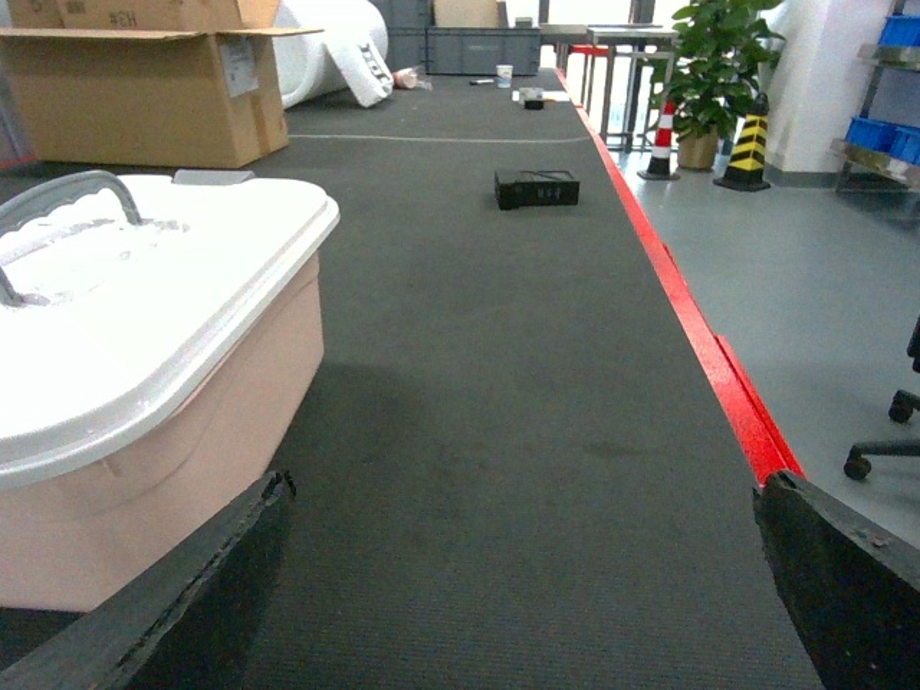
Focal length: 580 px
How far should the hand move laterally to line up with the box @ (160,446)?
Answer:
0.150 meters left
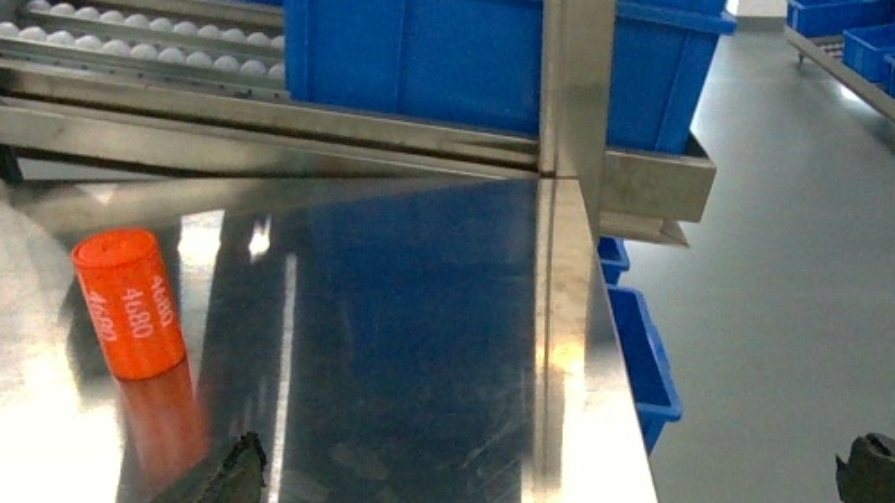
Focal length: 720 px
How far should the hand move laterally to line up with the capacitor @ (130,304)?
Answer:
0.220 meters left
